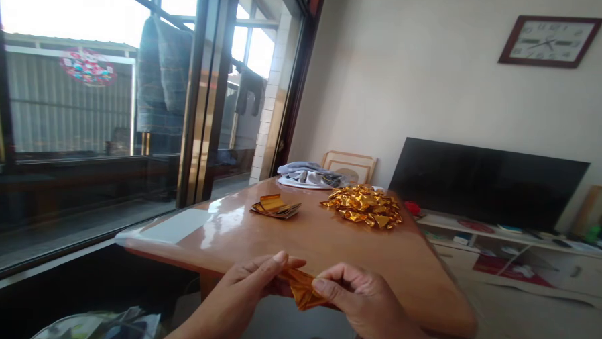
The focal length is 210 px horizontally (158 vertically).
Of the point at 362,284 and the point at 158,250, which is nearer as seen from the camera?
the point at 362,284

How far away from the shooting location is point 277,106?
6.007ft

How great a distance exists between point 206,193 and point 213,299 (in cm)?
101.8

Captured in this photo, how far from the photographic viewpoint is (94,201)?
1967 mm

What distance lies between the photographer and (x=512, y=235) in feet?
4.858

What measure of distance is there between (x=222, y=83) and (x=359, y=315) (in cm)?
110.8

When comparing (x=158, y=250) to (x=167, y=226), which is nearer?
(x=158, y=250)

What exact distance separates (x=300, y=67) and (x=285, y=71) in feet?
0.438

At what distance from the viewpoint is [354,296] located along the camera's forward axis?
247 millimetres

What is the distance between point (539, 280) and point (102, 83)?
4.072m

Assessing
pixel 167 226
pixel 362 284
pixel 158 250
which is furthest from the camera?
pixel 167 226

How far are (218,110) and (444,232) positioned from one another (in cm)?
188.8

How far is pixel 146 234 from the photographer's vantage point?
1.968 feet

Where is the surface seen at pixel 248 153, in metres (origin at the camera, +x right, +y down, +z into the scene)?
(-0.570, -0.233, 2.429)

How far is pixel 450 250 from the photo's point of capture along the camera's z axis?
1.512 m

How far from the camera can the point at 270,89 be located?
1.839 metres

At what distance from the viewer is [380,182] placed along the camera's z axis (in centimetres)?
180.4

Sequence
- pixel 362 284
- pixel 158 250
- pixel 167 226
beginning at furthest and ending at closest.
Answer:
1. pixel 167 226
2. pixel 158 250
3. pixel 362 284

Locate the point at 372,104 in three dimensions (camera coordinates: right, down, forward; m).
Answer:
(0.583, -0.697, 1.686)

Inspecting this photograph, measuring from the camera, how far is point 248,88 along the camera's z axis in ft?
9.522

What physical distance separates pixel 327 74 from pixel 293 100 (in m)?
0.455

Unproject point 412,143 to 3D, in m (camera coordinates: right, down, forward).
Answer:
(2.813, -0.858, 5.140)
